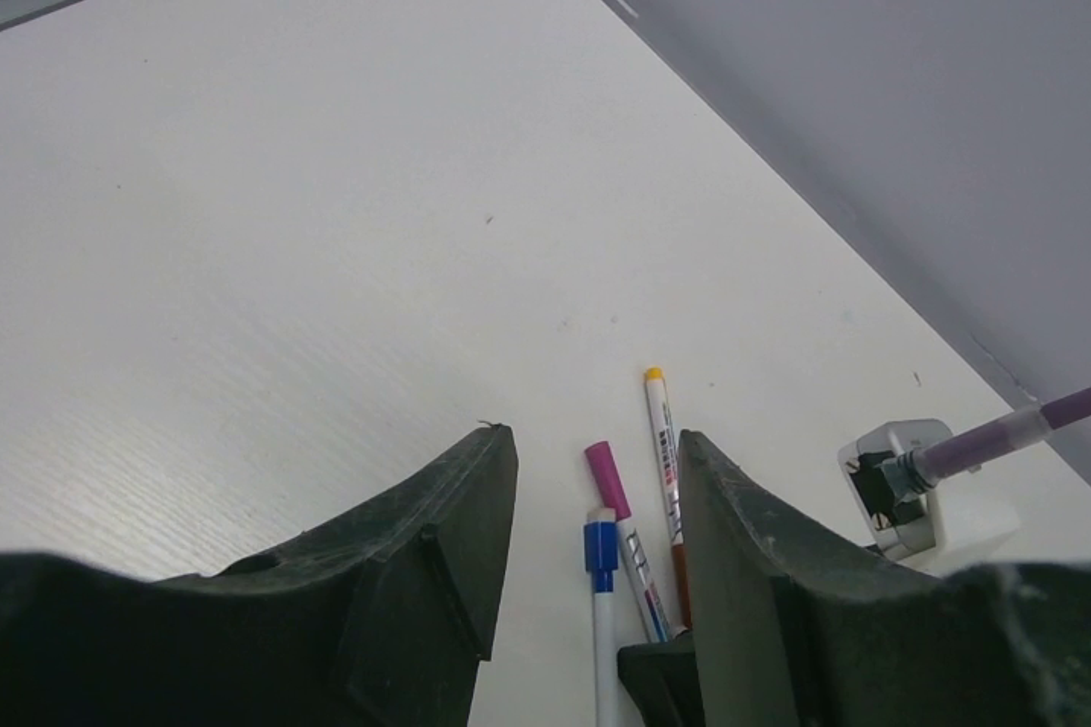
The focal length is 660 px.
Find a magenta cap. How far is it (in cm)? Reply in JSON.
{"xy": [598, 453], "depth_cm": 34.4}
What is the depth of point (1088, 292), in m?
0.54
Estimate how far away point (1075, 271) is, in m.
0.53
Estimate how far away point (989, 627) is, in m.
0.03
